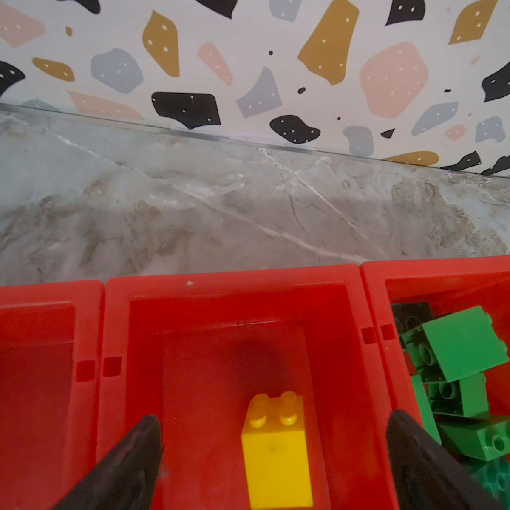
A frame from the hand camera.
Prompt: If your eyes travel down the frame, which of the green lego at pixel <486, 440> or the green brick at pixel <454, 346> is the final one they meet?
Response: the green lego

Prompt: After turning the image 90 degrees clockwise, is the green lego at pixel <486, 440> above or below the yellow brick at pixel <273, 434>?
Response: below

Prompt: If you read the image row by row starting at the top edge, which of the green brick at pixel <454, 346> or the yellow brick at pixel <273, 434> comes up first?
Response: the green brick

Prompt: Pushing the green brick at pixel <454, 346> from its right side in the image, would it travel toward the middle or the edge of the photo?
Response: the middle

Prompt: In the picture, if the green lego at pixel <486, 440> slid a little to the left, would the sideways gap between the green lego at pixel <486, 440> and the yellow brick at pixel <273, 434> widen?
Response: no

